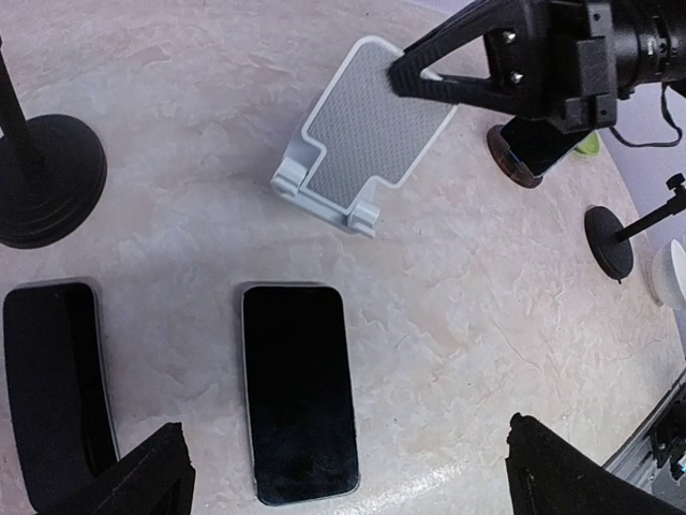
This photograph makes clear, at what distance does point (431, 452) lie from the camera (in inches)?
10.06

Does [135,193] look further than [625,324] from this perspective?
No

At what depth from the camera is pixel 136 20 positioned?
30.4 cm

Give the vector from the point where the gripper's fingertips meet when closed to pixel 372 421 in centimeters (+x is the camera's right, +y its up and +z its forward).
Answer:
(1.9, -6.4, 15.6)

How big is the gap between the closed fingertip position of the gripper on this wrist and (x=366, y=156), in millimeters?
152

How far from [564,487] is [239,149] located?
29.9 cm

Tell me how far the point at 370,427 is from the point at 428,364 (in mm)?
69

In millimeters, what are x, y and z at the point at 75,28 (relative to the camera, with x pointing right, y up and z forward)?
(-281, 240, 274)

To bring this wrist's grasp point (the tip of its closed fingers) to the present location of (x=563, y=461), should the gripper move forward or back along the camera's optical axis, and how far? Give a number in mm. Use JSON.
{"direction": "back", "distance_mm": 29}

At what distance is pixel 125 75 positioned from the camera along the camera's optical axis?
277mm

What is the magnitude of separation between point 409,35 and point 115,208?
0.436m

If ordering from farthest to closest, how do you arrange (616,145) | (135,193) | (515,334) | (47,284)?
(616,145), (515,334), (135,193), (47,284)

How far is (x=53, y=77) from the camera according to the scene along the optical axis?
24.8 cm

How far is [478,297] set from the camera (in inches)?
12.87

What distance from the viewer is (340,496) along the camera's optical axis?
0.725 ft

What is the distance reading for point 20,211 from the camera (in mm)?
192

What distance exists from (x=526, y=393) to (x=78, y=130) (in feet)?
1.455

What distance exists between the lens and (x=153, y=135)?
0.268 metres

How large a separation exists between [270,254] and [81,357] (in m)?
0.149

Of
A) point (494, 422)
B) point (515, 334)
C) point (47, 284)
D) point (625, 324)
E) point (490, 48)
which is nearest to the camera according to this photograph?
point (490, 48)

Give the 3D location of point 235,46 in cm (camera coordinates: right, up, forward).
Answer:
(-11.1, 21.6, 33.6)

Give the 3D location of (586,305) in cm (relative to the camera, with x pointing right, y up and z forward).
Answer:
(29.3, -5.7, 39.1)

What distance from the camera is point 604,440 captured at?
1.076ft

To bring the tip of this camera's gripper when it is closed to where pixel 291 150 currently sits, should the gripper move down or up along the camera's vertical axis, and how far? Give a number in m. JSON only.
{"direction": "up", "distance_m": 0.111}

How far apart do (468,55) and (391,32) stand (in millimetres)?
141

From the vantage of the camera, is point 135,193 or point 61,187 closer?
point 61,187
